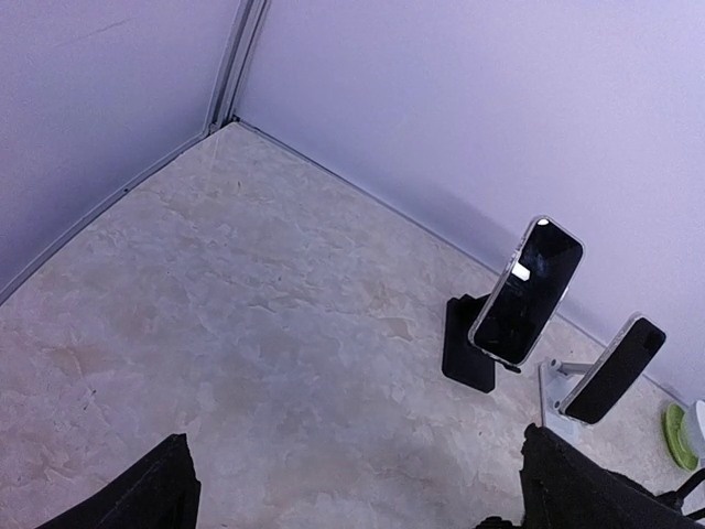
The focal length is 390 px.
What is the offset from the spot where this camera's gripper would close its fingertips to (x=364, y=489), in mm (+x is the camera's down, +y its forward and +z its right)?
(135, 193, 7)

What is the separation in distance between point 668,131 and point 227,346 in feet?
1.926

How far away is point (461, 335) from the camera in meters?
0.441

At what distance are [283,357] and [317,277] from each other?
107mm

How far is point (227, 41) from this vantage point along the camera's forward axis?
46.0 centimetres

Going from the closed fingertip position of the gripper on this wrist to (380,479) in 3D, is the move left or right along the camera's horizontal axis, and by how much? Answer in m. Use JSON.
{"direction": "right", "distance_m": 0.022}

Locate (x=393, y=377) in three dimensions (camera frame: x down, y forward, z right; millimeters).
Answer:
(111, 374, 40)

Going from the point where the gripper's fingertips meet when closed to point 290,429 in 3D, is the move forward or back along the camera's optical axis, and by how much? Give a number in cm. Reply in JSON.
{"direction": "forward", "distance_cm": 20.4}

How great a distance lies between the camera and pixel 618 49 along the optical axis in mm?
346

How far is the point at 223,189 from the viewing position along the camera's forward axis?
441mm

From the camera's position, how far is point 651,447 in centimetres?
47.2

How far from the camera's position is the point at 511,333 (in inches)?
14.60

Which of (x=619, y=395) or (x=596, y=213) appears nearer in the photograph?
(x=619, y=395)

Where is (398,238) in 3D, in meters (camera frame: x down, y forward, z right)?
(-0.036, 0.520, 0.060)

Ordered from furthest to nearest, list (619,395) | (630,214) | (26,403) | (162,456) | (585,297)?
(585,297), (630,214), (619,395), (26,403), (162,456)

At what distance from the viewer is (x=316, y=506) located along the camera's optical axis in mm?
263

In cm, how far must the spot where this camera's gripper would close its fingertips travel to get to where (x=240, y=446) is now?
21.7

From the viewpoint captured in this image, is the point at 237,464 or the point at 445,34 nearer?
the point at 237,464

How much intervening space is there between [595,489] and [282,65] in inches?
22.63

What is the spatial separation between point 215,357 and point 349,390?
124 mm

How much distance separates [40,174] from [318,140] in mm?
387

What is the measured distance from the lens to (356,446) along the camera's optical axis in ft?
1.019

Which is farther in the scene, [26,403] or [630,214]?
[630,214]

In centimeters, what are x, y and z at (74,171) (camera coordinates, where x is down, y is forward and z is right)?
(-9.8, 32.7, -29.2)

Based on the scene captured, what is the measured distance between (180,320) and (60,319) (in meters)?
0.110

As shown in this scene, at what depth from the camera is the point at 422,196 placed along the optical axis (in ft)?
1.851

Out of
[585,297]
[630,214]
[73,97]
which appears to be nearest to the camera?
[73,97]
